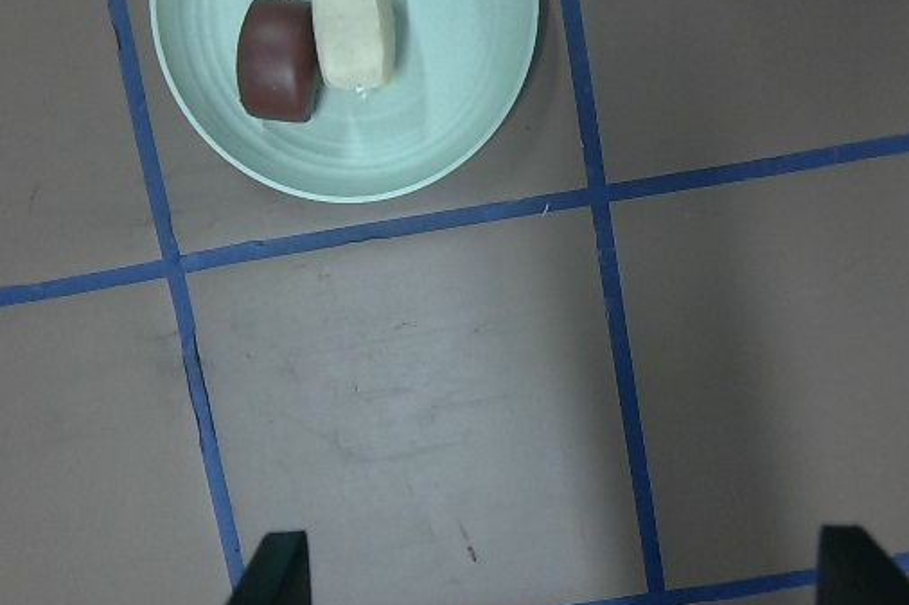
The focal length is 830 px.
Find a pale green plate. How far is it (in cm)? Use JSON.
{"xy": [453, 67], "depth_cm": 44.9}
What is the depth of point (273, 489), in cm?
48.3
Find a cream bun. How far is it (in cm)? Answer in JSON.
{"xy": [356, 26], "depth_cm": 40.6}
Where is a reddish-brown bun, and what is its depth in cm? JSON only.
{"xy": [277, 58], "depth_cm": 41.2}
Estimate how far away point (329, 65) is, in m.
0.411
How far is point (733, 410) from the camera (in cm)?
47.2
